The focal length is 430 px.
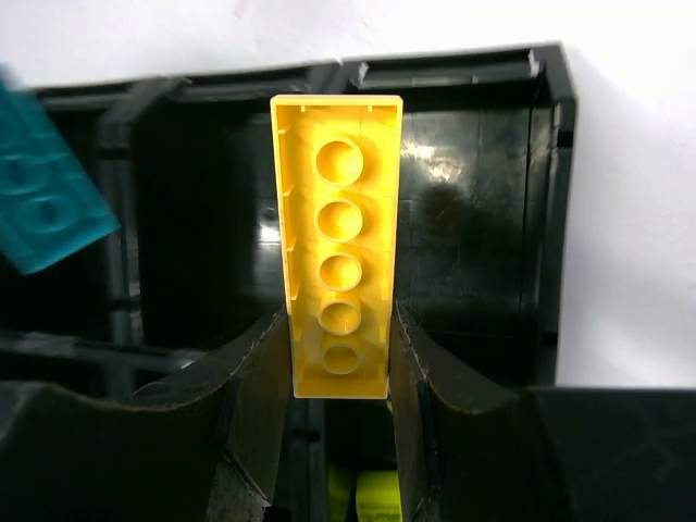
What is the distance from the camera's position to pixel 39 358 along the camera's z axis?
0.284m

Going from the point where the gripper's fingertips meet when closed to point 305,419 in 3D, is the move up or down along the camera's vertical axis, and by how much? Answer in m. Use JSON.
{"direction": "down", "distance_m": 0.067}

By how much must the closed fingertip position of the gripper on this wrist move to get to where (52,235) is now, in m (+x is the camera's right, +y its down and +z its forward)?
(-0.106, -0.027, 0.005)

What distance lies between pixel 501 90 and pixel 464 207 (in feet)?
0.235

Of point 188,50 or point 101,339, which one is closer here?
point 101,339

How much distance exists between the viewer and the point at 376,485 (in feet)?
0.959

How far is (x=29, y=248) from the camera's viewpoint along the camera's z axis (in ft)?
0.491

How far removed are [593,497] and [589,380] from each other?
0.917 ft

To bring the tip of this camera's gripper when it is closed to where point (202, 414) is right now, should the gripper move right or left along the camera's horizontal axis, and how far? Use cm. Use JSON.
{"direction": "left", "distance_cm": 1.7}

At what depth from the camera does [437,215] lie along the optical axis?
275 mm

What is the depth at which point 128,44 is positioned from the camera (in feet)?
1.048

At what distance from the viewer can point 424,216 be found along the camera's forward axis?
0.277 meters

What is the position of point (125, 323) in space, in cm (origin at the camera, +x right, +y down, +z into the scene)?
(-14.0, 3.9, 25.6)

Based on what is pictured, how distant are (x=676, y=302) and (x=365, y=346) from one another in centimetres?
22.3

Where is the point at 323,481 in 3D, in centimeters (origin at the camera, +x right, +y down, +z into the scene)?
(-1.8, 12.2, 23.2)

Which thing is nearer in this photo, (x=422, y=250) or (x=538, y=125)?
(x=538, y=125)

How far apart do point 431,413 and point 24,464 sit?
0.047 meters

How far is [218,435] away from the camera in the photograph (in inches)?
2.69

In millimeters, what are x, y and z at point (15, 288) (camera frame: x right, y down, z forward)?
(-242, 21, 299)

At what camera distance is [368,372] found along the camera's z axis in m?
0.132

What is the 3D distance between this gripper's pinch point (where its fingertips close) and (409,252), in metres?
0.141

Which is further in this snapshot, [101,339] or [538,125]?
[101,339]

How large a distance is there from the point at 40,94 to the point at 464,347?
34.3 centimetres

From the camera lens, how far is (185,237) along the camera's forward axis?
291 millimetres

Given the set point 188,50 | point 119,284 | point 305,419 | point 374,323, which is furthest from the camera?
point 188,50

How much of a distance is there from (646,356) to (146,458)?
291 millimetres

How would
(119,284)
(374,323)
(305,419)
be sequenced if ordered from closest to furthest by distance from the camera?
(374,323), (305,419), (119,284)
